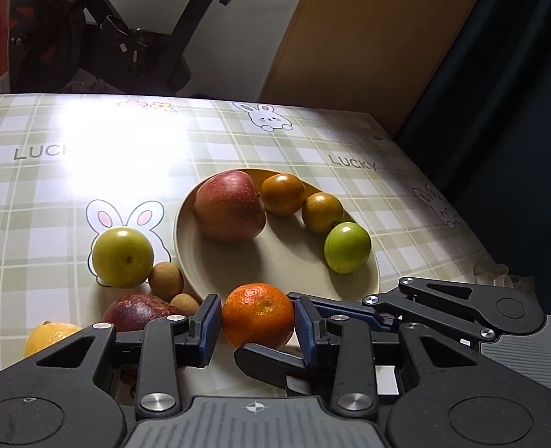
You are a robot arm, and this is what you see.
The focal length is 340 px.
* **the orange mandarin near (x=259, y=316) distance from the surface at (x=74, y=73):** 121.6 cm
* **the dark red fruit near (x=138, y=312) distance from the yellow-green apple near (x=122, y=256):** 5.6 cm
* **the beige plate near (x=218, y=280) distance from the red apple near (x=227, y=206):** 6.2 cm
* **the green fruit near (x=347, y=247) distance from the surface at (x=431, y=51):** 53.2 cm
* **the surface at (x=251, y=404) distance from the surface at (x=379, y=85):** 71.1 cm
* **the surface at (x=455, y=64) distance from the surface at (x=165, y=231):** 63.8 cm
